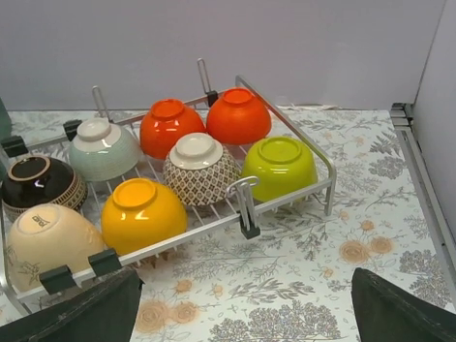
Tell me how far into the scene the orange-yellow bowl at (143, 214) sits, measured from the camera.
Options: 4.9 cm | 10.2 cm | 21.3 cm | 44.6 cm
44.6 cm

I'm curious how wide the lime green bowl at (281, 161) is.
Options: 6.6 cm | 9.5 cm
9.5 cm

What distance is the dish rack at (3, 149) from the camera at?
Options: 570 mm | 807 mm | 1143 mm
570 mm

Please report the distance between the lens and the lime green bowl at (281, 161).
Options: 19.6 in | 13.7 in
19.6 in

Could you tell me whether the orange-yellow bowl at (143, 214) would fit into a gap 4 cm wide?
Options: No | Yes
No

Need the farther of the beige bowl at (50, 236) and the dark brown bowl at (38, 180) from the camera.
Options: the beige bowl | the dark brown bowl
the dark brown bowl

